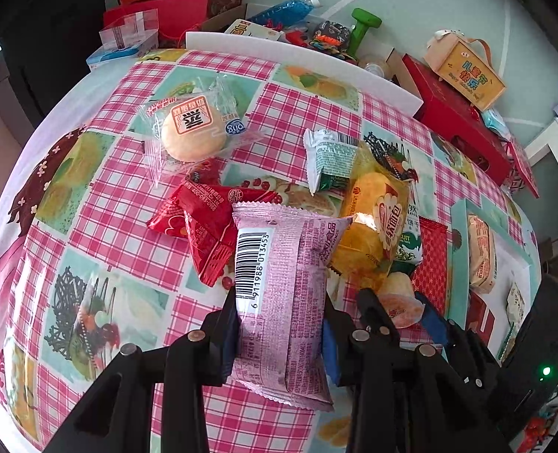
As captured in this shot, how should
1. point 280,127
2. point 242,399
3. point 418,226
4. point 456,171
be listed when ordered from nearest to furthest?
point 242,399
point 418,226
point 280,127
point 456,171

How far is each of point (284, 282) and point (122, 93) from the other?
0.966 feet

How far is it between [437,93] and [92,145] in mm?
577

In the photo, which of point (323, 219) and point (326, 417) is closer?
point (323, 219)

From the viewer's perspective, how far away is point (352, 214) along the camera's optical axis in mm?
160

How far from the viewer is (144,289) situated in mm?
147

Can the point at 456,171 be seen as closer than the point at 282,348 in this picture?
No

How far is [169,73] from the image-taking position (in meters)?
0.219

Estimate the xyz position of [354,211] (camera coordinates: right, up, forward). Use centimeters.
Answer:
(5.5, 1.1, 15.9)

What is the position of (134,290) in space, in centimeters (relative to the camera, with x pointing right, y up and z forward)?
(-11.1, -4.8, 14.5)

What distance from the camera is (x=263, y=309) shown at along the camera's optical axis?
0.093 m

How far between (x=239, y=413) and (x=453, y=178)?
15.43 inches

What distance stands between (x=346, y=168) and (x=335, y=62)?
0.707 ft

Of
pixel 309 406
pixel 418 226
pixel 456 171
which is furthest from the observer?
pixel 456 171

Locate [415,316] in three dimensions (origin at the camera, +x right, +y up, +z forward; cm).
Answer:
(10.7, -7.0, 14.6)

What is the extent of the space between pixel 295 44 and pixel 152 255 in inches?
18.82

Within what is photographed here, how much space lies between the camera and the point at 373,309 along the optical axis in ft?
0.457

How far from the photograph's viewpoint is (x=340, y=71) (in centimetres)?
28.4

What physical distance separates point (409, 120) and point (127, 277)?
16.02 inches

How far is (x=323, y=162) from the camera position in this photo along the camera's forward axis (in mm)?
191

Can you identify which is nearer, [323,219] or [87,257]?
[323,219]

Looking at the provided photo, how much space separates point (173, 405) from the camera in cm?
4.3

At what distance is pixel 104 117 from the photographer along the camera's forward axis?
0.188 m
